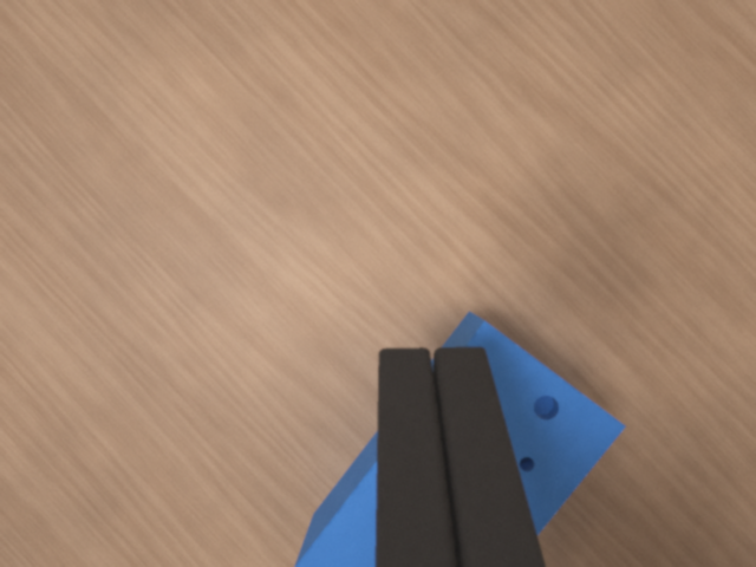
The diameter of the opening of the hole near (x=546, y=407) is 0.7 centimeters.
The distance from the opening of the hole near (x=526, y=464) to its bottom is 0.6 centimeters.
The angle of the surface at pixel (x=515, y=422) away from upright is 90 deg.
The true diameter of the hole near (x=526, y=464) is 0.4 centimeters.
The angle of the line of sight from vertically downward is 4 deg.
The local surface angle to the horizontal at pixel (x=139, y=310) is 0 deg.
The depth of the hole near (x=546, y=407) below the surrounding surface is 0.5 centimeters.
